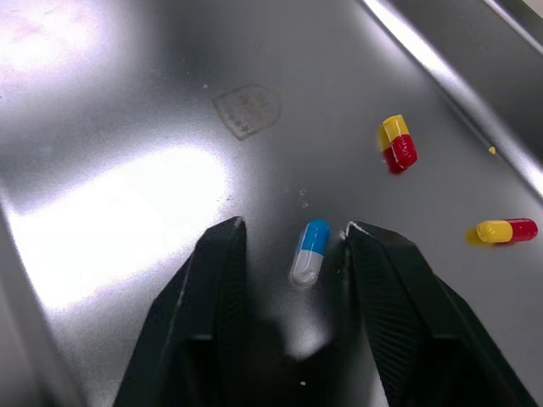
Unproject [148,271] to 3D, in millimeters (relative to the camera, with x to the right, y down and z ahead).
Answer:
(-35, 19, 94)

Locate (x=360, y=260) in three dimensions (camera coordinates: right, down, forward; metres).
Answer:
(0.024, 0.015, 0.088)

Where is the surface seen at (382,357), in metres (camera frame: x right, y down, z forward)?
(0.025, 0.035, 0.075)

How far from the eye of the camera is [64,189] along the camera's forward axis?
0.326 feet

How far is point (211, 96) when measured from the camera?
0.118m

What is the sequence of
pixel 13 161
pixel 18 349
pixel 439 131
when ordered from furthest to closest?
pixel 439 131 → pixel 13 161 → pixel 18 349

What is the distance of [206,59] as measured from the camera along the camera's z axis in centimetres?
12.3

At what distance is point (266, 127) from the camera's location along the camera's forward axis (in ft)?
0.381

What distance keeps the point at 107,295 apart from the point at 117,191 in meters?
0.031

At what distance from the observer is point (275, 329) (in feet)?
0.308

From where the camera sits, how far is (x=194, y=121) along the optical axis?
0.372 feet

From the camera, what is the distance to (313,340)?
0.308 feet

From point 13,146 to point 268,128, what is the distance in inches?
3.17

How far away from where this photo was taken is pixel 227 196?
10.6cm

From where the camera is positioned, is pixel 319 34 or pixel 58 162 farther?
pixel 319 34

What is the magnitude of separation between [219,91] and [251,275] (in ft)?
0.217

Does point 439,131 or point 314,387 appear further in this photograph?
point 439,131

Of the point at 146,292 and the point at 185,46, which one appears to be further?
the point at 185,46

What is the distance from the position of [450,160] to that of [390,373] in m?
0.082

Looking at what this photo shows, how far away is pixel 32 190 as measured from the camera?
0.322 feet

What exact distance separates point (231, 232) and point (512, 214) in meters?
0.100

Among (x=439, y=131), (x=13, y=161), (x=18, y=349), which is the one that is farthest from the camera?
(x=439, y=131)

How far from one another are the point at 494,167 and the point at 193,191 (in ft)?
0.356
